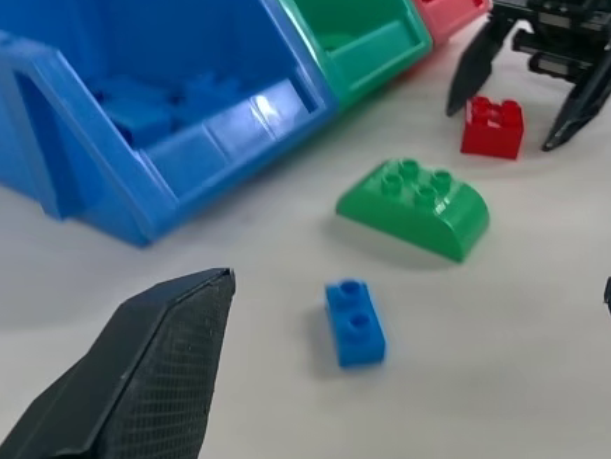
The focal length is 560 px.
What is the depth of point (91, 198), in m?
0.222
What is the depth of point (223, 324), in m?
0.098
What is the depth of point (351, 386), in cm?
19.0
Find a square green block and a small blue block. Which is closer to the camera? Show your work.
Square green block: at (416, 204), depth ~ 23.9 cm
Small blue block: at (360, 344), depth ~ 18.9 cm
Compare the depths: 18.9 < 23.9
Closer: small blue block
